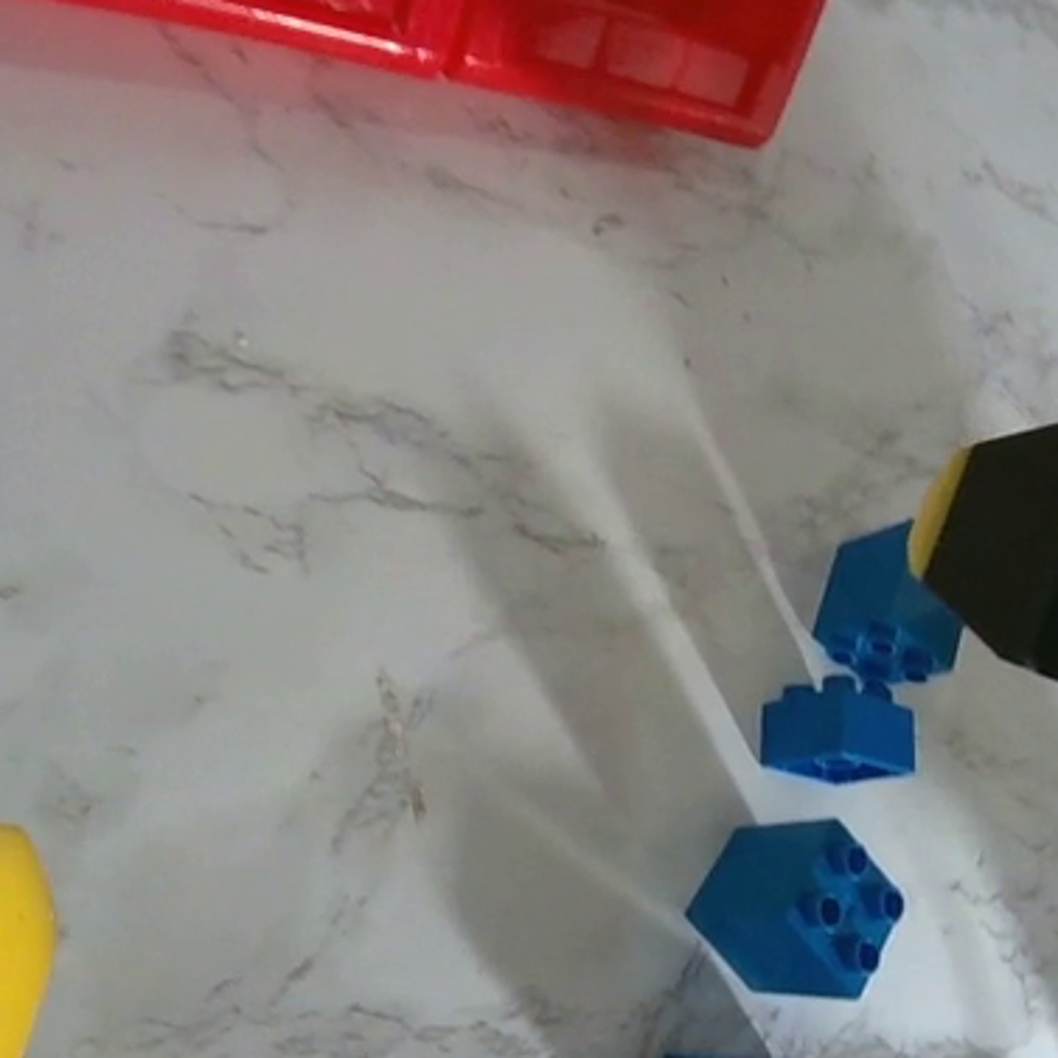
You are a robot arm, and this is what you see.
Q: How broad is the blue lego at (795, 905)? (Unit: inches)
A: Edge to edge, the blue lego at (795, 905) spans 2.0 in.
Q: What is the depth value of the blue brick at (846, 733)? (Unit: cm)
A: From where the picture was taken, the blue brick at (846, 733) is about 30.1 cm away.
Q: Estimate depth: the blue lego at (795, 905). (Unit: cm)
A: From the lens, the blue lego at (795, 905) is about 26.3 cm away.
